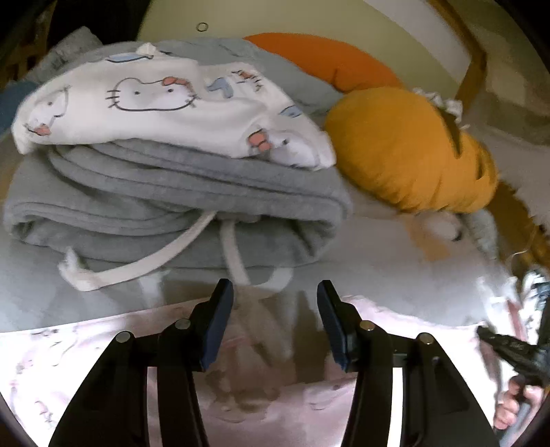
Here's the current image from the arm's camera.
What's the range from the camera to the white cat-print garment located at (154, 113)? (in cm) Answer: 8.4
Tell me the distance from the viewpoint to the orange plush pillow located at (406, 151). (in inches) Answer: 8.9
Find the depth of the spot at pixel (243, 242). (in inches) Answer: 6.2
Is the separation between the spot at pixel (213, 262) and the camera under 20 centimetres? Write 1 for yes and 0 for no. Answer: 1
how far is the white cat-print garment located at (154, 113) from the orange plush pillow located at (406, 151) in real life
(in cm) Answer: 28.0
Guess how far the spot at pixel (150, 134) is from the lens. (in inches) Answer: 3.5
